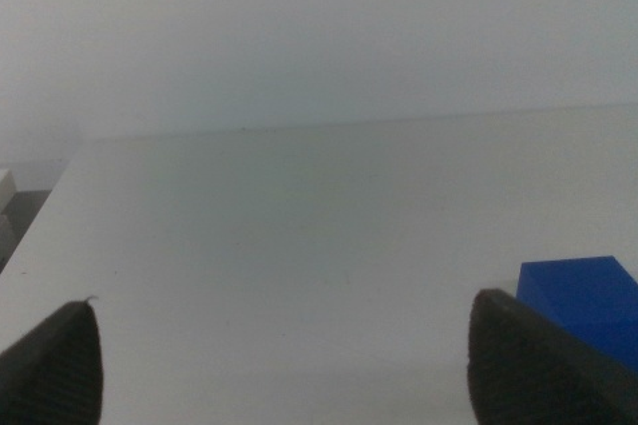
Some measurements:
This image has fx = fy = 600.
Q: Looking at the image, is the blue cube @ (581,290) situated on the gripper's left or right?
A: Right.
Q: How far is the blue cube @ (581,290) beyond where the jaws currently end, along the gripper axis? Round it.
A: 16 centimeters.
